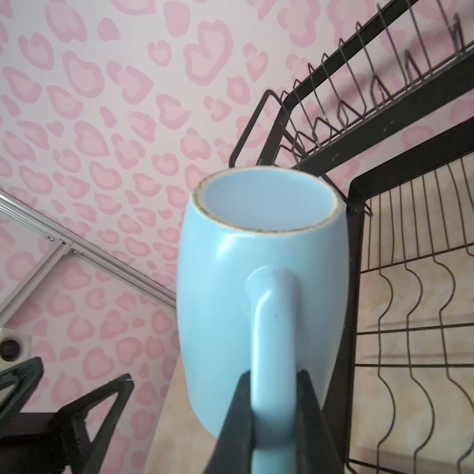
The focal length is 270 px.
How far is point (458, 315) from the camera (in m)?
0.28
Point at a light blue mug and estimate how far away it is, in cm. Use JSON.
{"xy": [263, 259], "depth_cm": 8.3}
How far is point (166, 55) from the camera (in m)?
0.45
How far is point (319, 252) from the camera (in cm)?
8.9
